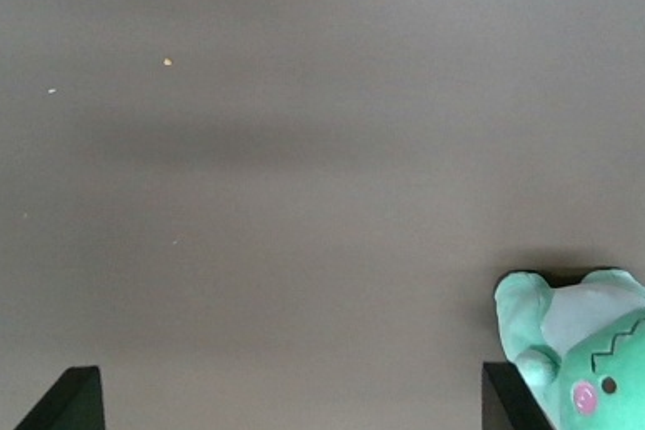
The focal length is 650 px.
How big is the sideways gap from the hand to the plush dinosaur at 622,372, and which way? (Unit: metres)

right: 0.162 m

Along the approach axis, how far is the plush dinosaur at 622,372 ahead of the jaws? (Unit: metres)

roughly 0.161 m

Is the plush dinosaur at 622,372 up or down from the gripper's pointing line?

down

